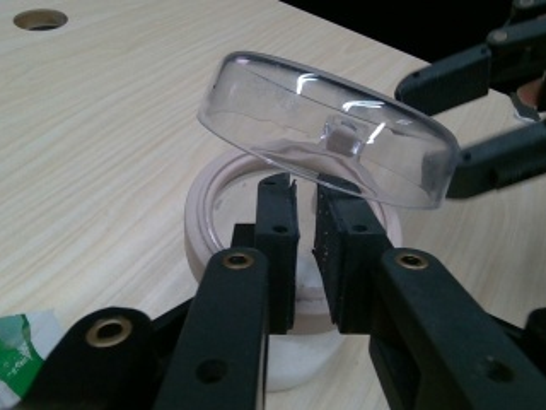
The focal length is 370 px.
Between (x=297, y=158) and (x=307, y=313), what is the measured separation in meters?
0.044

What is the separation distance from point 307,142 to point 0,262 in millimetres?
203

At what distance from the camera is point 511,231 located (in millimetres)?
273

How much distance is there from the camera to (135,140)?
0.929ft

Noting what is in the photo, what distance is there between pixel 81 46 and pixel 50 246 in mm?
233

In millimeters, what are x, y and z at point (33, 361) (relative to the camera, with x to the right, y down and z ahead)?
(-81, 53, 126)

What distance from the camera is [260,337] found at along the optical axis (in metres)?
0.056

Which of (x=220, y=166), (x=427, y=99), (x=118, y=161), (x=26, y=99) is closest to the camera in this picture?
(x=220, y=166)

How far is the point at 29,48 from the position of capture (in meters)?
0.345

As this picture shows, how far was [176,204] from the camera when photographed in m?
0.249

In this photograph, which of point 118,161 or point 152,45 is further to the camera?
point 152,45

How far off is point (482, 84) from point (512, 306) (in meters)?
0.147

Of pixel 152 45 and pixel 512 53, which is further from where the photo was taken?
pixel 152 45

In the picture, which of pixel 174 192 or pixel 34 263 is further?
pixel 174 192

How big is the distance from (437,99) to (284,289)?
0.428 feet

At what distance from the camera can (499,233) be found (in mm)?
271

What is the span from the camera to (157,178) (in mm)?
262

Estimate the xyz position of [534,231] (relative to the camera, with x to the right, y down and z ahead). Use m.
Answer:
(0.199, 0.020, 0.276)

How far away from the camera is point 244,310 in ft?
0.200

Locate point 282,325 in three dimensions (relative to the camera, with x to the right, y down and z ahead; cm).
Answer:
(0.2, 2.7, 8.3)

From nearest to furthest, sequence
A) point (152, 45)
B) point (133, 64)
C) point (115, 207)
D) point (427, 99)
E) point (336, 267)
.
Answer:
point (336, 267), point (427, 99), point (115, 207), point (133, 64), point (152, 45)

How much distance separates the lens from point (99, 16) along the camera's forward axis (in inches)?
15.83

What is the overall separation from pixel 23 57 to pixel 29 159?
141 millimetres
